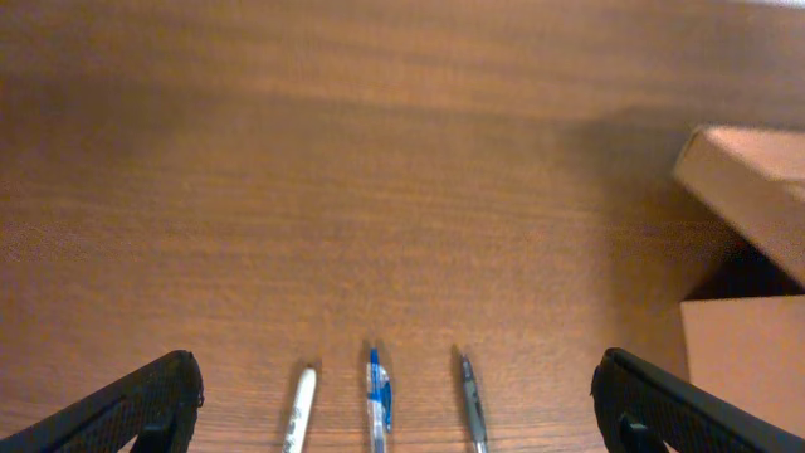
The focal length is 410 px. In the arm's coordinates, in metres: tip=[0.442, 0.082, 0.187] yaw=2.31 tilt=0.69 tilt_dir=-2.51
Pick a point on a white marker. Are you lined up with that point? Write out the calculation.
White marker: at (299, 413)
Where the gripper would land if it went straight down: (375, 340)
Gap right in the image ≈ -0.048 m
Gap up in the image ≈ -0.047 m
Image right, in the arm's axes = (cos(yaw), sin(yaw)) = (cos(2.31), sin(2.31)) = (-0.674, 0.739)
Image up, in the arm's axes = (-sin(yaw), cos(yaw)) = (-0.739, -0.674)
Move = gap right · image right + gap up · image up = -0.048 · (-0.674, 0.739) + (-0.047) · (-0.739, -0.674) = (0.067, -0.004) m
New position = tip + move = (0.442, 0.082) + (0.067, -0.004) = (0.509, 0.078) m
Length of the move = √(0.067² + (-0.004)²) = 0.067 m
Lined up (within 0.02 m)? 0.067 ≥ 0.02, so no
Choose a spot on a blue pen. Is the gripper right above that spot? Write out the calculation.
Blue pen: at (379, 384)
Where the gripper would land if it went straight down: (375, 340)
Gap right in the image ≈ 0.003 m
Gap up in the image ≈ -0.028 m
Image right, in the arm's axes = (cos(yaw), sin(yaw)) = (cos(2.31), sin(2.31)) = (-0.674, 0.739)
Image up, in the arm's axes = (-sin(yaw), cos(yaw)) = (-0.739, -0.674)
Move = gap right · image right + gap up · image up = 0.003 · (-0.674, 0.739) + (-0.028) · (-0.739, -0.674) = (0.019, 0.021) m
New position = tip + move = (0.442, 0.082) + (0.019, 0.021) = (0.461, 0.103) m
Length of the move = √(0.019² + 0.021²) = 0.028 m
Lined up (within 0.02 m)? 0.028 ≥ 0.02, so no
